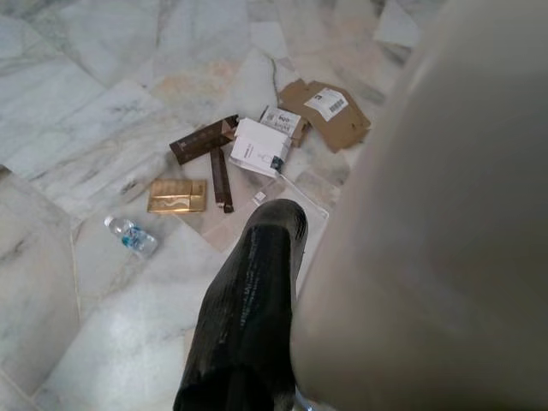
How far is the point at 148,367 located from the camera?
0.691 meters

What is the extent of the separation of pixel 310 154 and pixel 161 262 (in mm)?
459

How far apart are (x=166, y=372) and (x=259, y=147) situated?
0.533 metres

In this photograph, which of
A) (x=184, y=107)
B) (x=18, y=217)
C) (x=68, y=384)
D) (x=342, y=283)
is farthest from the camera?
(x=184, y=107)

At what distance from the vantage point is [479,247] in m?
0.113

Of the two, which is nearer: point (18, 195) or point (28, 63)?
point (18, 195)

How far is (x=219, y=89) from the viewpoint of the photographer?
40.11 inches

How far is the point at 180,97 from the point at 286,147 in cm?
36.7

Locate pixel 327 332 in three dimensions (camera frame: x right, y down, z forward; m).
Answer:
(0.011, 0.029, 0.077)

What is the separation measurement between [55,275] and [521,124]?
2.907ft

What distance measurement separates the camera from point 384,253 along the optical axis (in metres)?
0.120

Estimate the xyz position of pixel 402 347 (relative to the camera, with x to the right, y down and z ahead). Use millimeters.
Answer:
(29, 34, 80)

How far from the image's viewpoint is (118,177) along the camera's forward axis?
2.884ft

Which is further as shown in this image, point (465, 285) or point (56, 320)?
point (56, 320)

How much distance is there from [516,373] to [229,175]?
0.834 m

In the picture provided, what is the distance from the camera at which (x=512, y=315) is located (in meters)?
0.097

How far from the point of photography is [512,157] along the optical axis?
0.126 m

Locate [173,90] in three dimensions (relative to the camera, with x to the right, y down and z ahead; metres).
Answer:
(-0.306, -0.330, 1.015)

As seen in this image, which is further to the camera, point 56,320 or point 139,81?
point 139,81

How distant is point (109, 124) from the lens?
95.4 centimetres

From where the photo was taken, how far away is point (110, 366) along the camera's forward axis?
69.1 centimetres

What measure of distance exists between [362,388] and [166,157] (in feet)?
2.946

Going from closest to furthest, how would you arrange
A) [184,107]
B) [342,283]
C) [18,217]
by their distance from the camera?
[342,283], [18,217], [184,107]
